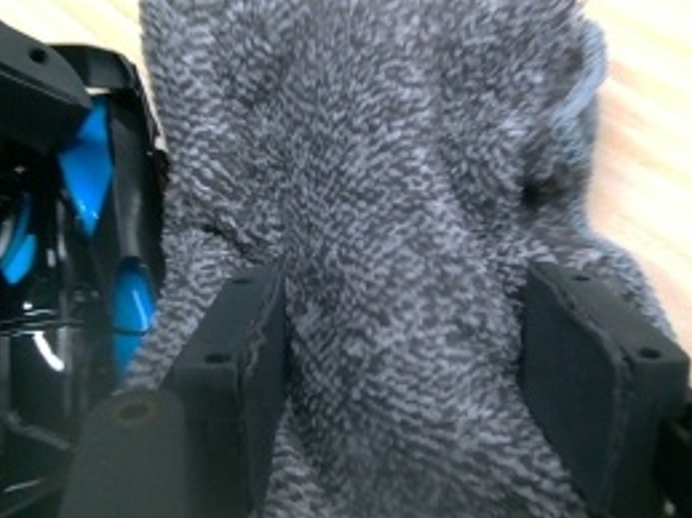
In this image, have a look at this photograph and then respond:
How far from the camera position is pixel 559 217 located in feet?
0.326

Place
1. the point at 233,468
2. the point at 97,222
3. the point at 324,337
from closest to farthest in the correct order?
the point at 233,468, the point at 324,337, the point at 97,222

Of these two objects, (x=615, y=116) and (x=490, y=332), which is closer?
(x=490, y=332)

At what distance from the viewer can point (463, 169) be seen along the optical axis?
0.097 meters

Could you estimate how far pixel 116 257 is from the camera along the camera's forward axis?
0.108 meters

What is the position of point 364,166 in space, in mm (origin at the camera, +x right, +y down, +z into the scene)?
(3, -15, 92)

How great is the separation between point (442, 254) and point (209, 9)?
61 millimetres

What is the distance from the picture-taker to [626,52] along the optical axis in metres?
0.151

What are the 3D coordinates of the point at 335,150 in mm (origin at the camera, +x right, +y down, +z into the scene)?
(-2, -17, 95)

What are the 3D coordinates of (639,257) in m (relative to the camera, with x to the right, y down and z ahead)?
(0.066, 0.000, 0.129)

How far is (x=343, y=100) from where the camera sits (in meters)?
0.096

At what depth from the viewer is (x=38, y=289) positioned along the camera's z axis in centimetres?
10.4

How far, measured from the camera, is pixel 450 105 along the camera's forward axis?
0.326 ft

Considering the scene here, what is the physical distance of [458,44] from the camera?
100 millimetres

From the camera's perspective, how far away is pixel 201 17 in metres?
0.104

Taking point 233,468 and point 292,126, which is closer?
point 233,468

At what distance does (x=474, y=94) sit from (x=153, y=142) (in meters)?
0.061

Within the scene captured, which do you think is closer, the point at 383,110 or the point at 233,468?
the point at 233,468

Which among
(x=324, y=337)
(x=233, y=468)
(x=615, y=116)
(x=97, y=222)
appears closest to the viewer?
(x=233, y=468)

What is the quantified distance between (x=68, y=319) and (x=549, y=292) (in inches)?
3.16

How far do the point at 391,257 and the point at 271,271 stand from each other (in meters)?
0.019

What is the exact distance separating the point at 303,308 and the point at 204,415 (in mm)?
29
